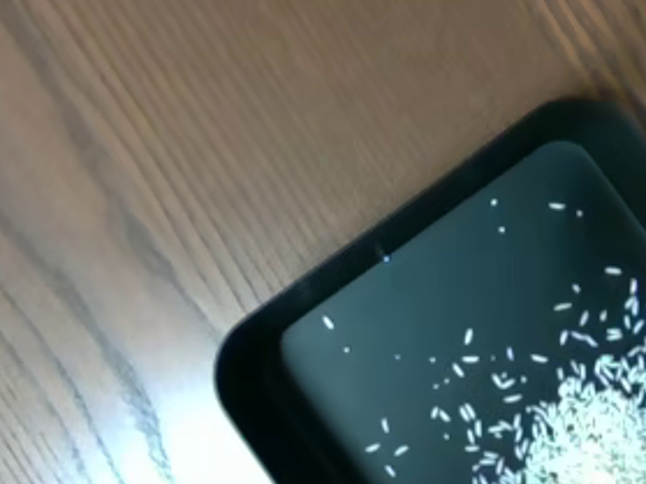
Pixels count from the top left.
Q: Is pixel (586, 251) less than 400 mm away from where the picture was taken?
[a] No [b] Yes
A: b
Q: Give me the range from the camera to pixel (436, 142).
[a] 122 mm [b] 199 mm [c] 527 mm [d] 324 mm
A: d
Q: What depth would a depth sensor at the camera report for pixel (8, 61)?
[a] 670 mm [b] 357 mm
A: b
